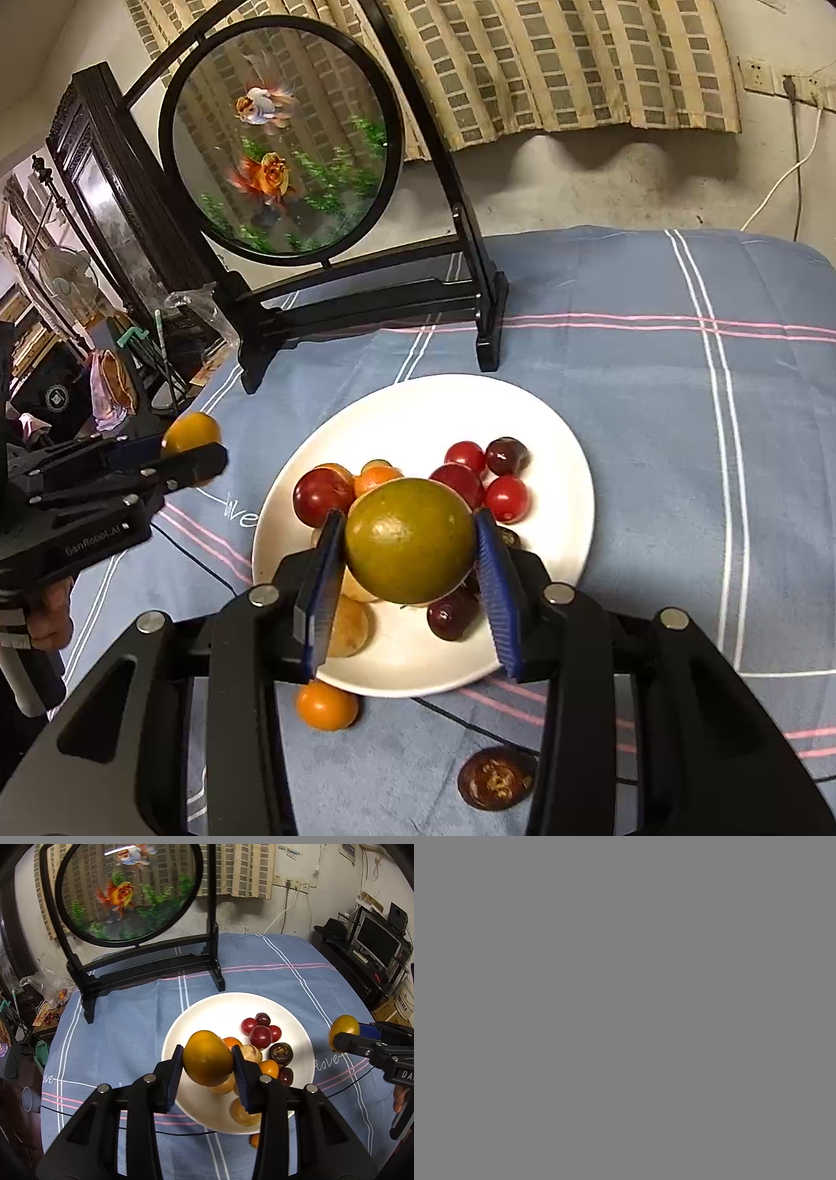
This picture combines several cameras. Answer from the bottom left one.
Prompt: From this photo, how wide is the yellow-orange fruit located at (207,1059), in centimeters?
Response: around 3.7 centimeters

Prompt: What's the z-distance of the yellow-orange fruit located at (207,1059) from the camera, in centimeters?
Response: around 9.8 centimeters

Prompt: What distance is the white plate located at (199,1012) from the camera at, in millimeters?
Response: around 298 millimeters

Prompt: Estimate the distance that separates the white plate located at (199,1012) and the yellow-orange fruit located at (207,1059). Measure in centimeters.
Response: around 20.2 centimeters

